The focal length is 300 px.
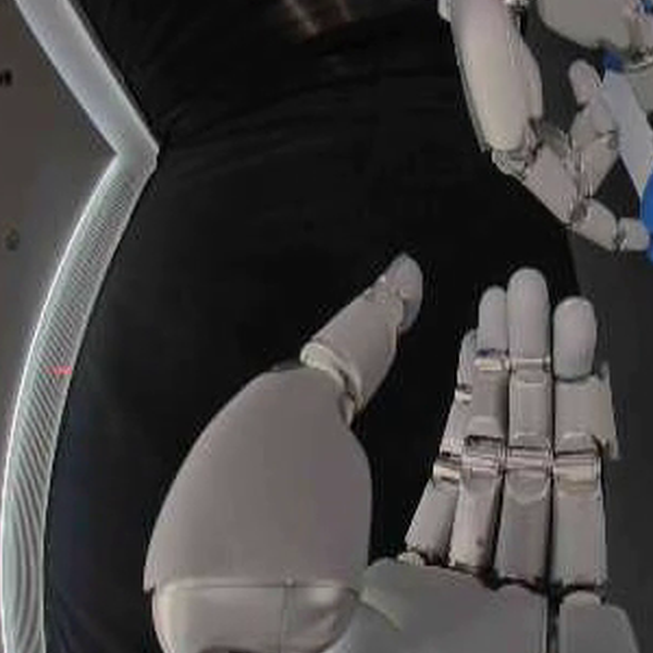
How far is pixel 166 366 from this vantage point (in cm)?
84.7

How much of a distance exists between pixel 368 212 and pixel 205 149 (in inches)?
36.90

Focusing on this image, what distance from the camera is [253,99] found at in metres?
1.321

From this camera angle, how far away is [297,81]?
127.2 cm

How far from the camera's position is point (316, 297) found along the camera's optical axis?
805mm

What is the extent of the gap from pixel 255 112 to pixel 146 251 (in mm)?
713

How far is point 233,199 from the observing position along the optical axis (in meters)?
1.093

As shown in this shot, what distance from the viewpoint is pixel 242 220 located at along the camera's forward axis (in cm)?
102.3

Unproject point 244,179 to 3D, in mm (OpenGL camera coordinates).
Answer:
(-326, 458, -1128)

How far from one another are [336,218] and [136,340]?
0.733m

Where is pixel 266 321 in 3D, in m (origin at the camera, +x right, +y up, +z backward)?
(-0.162, 0.014, -0.816)

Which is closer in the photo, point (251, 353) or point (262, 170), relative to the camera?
point (251, 353)

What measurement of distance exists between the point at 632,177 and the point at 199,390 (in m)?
0.924

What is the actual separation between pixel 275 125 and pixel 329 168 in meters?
0.429

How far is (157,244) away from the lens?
3.688 feet

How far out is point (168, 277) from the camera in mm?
1015

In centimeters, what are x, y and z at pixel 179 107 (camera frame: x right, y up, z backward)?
(-75.8, 88.1, -131.2)

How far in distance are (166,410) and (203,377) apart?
5.37 inches

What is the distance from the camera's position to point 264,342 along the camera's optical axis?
78.8 cm
